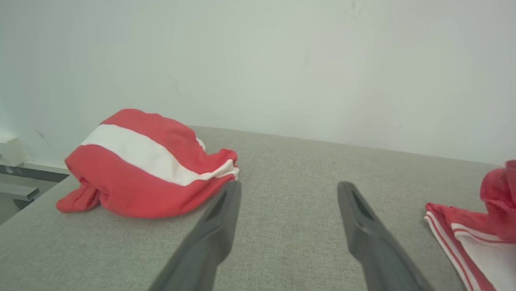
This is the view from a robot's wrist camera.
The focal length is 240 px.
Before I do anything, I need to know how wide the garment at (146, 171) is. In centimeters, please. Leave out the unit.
18.2
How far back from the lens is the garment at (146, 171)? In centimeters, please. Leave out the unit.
25.3
